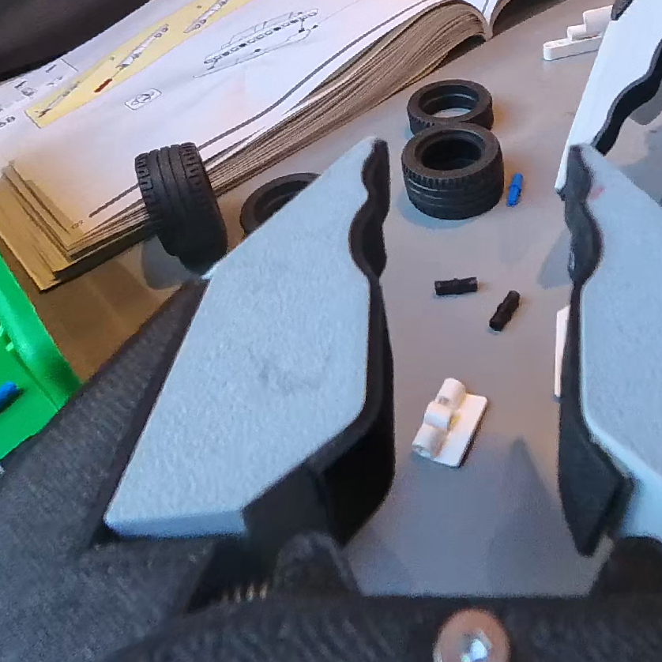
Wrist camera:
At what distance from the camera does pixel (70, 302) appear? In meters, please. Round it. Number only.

0.28

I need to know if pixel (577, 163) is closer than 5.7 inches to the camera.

yes

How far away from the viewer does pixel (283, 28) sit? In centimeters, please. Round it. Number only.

34

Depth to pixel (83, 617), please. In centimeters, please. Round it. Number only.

7

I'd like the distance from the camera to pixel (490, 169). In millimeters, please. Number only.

247

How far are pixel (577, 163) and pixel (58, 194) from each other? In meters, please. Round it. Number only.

0.26

